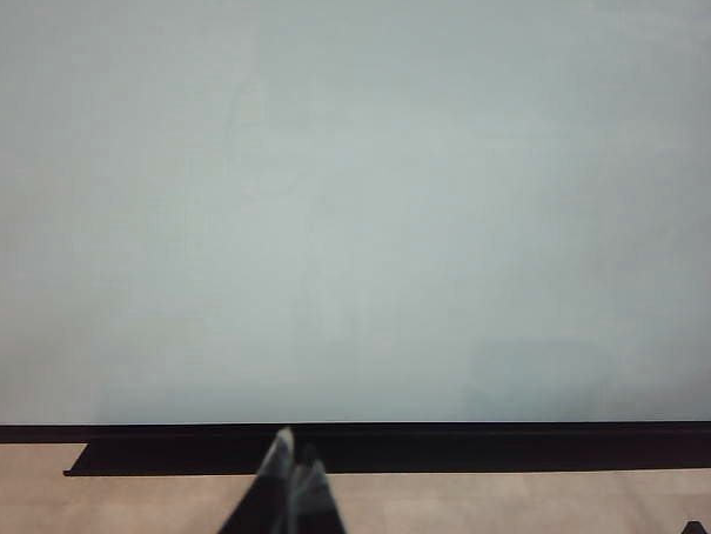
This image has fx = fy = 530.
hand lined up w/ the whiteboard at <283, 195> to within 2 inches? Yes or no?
No
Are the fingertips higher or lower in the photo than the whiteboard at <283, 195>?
Lower
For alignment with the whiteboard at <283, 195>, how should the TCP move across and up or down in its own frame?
Left by 0.049 metres, down by 0.105 metres
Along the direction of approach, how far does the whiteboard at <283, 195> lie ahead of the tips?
0.372 metres
